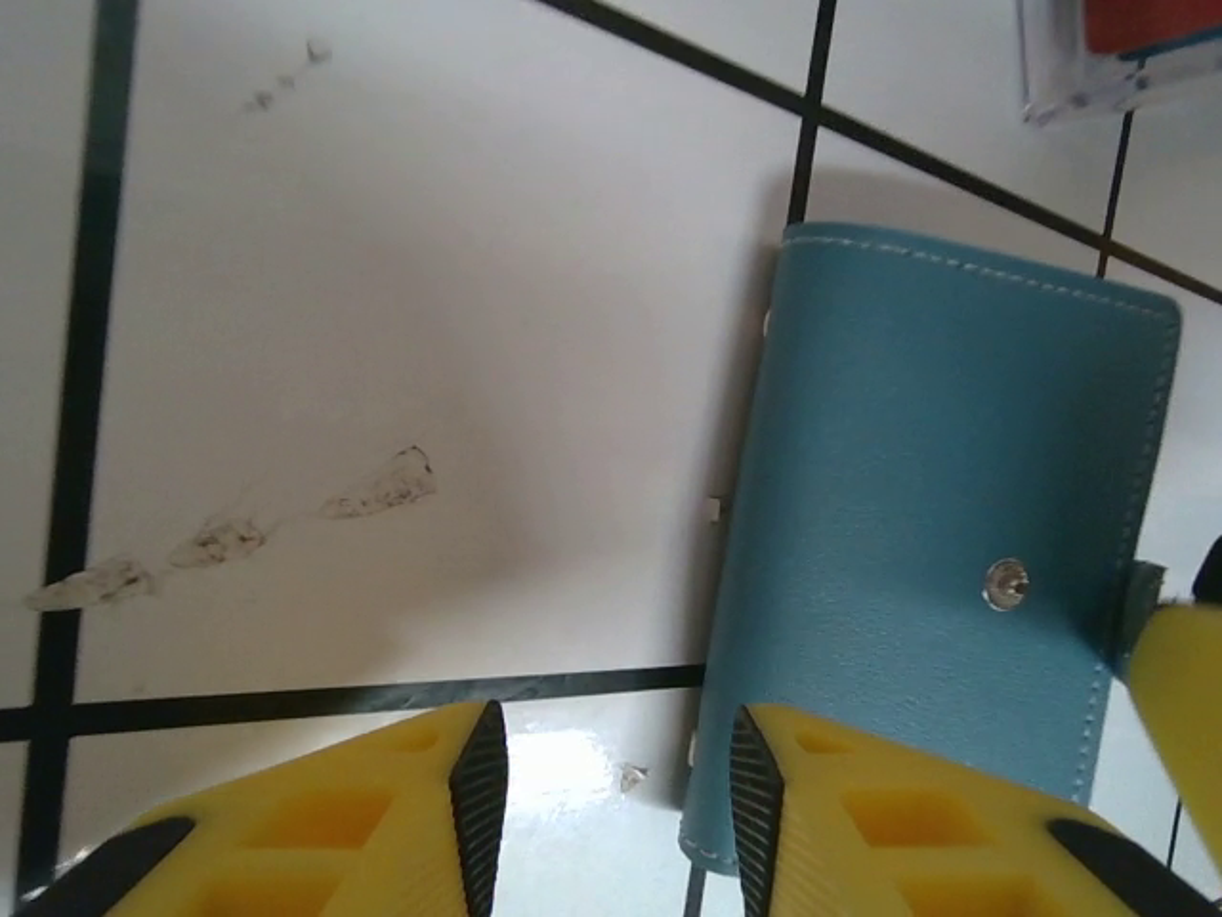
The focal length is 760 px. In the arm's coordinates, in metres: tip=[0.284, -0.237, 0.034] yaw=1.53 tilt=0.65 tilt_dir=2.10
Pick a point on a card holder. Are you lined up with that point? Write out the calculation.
Card holder: at (961, 402)
Spot straight below the gripper: (527, 669)
Gap right in the image ≈ 0.065 m
Gap up in the image ≈ 0.040 m
Image right, in the arm's axes = (cos(yaw), sin(yaw)) = (cos(1.53), sin(1.53)) = (0.041, 0.999)
Image up, in the arm's axes = (-sin(yaw), cos(yaw)) = (-0.999, 0.041)
Move = gap right × image right + gap up × image up = 0.065 × (0.041, 0.999) + 0.040 × (-0.999, 0.041) = (-0.037, 0.067) m
New position = tip + move = (0.284, -0.237) + (-0.037, 0.067) = (0.247, -0.170) m
Length of the move = √((-0.037)² + 0.067²) = 0.077 m
Lined up (within 0.02 m)? 0.077 ≥ 0.02, so no
